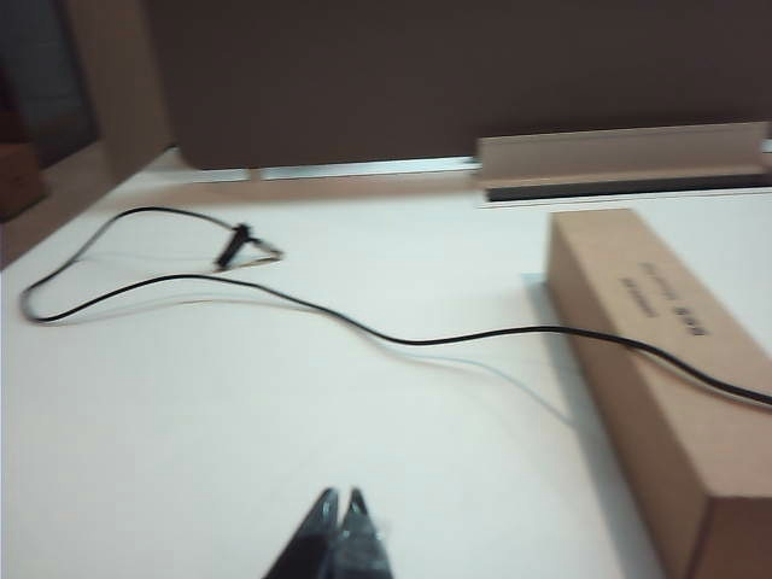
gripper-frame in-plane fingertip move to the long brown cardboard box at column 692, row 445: right 127 millimeters / down 82 millimeters
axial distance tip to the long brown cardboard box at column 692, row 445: 100 millimeters
